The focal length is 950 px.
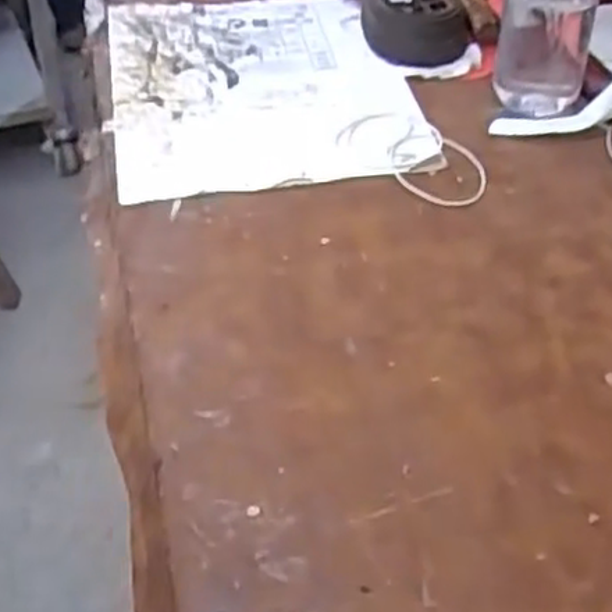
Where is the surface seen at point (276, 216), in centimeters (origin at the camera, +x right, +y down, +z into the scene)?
(-2.0, -6.1, 63.7)

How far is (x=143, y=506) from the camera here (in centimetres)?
56.9

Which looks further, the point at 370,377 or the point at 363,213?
the point at 363,213

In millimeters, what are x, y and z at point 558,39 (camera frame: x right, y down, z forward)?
(192, -203, 709)

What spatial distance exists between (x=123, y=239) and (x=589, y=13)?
0.383 meters

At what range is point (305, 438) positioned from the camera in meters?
0.504

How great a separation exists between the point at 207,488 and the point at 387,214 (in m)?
0.247

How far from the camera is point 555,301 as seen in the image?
1.907 feet

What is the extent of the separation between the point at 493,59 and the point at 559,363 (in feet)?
1.065

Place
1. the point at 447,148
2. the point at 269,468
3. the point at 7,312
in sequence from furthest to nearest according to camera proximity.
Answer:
1. the point at 7,312
2. the point at 447,148
3. the point at 269,468

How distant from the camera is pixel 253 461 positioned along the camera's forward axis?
49.4 cm

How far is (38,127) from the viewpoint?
1.775m

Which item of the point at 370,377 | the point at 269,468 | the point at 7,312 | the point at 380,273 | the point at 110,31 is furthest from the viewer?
the point at 7,312

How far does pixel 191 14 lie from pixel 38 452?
31.00 inches

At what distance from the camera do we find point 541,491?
0.478 meters

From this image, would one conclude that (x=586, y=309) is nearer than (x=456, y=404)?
No

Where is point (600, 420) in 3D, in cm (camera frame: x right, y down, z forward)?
(15.8, 6.1, 51.1)

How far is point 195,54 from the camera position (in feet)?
2.617

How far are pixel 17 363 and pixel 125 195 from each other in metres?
0.931

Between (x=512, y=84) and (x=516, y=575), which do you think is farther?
(x=512, y=84)

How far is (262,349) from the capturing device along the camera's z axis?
55.4 centimetres

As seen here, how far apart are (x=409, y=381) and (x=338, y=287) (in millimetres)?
84

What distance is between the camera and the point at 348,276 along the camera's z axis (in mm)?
596
